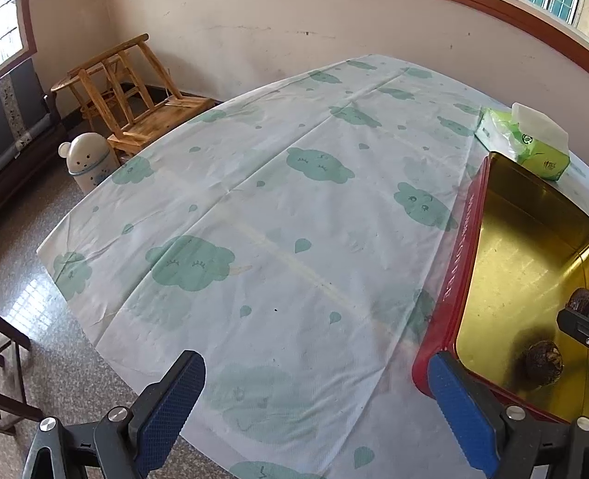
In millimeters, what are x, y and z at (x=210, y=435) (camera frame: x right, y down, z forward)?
(-50, 107, 127)

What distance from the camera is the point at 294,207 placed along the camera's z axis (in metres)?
0.230

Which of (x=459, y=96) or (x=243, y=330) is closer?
(x=243, y=330)

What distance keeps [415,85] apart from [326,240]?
43.0cm

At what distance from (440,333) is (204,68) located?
5.532 feet

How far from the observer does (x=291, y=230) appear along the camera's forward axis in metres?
0.216

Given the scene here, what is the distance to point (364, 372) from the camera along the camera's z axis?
0.150m

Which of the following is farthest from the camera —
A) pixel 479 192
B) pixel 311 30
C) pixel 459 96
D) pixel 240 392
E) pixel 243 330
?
pixel 311 30

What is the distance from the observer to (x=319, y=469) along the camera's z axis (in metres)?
0.115

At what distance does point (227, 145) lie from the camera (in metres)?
0.289

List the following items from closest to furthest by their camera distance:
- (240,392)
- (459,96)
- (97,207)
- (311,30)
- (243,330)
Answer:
(240,392) < (243,330) < (97,207) < (459,96) < (311,30)

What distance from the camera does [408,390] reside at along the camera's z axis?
14.1cm

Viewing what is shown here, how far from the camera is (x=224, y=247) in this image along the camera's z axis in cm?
20.5

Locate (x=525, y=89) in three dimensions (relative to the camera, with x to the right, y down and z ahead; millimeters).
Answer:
(638, -463, 529)

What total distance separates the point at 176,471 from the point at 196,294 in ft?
2.295

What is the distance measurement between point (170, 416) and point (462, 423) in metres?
0.095

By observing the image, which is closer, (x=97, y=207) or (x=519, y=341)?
(x=519, y=341)

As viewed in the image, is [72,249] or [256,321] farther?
[72,249]

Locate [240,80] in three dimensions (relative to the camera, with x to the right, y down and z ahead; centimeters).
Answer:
(-27.6, -79.4, 124.5)

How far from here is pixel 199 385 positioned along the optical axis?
3.85 inches

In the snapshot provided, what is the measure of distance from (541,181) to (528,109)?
125 mm

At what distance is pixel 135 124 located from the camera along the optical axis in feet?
3.300
